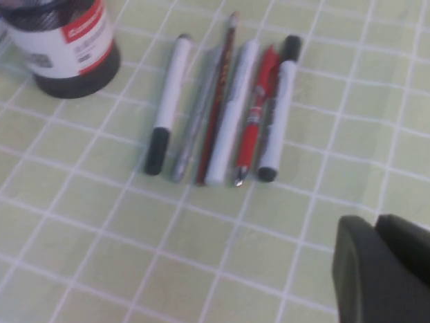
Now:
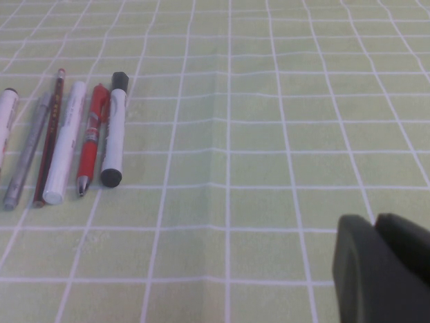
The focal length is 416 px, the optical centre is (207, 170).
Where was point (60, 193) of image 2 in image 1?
[220, 180]
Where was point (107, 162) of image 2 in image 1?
[266, 157]
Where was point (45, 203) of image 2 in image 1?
[206, 186]
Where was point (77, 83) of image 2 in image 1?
[250, 43]
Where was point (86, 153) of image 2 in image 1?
[247, 140]
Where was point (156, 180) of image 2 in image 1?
[308, 186]
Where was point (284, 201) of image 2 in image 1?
out of view
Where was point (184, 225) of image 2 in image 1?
[326, 247]
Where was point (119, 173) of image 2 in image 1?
[276, 171]
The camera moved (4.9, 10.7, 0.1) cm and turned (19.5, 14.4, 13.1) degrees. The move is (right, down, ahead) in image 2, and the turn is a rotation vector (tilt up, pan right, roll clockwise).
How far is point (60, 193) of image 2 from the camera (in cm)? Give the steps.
In image 1: (220, 180)
Lens distortion: small
Corrected for the turn = (220, 180) rotated by (-19.5, -14.4, -13.1) degrees = (131, 339)
Shift in y = 339 - 193 = 146 px
Pixels from centre = 339 - 170 = 169 px
Depth = (focal length * move down - pixels from centre * move ahead) / shift = (416 * 10.7 - 169 * 0.1) / 146 = (4451.2 - 16.9) / 146 = 4434.3 / 146 = 30.4 cm
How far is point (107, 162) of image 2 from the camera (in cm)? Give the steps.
In image 1: (266, 157)
Lens distortion: small
Corrected for the turn = (266, 157) rotated by (-19.5, -14.4, -13.1) degrees = (173, 301)
Shift in y = 301 - 162 = 139 px
Pixels from centre = 301 - 170 = 131 px
Depth = (focal length * move down - pixels from centre * move ahead) / shift = (416 * 10.7 - 131 * 0.1) / 139 = (4451.2 - 13.1) / 139 = 4438.1 / 139 = 31.9 cm
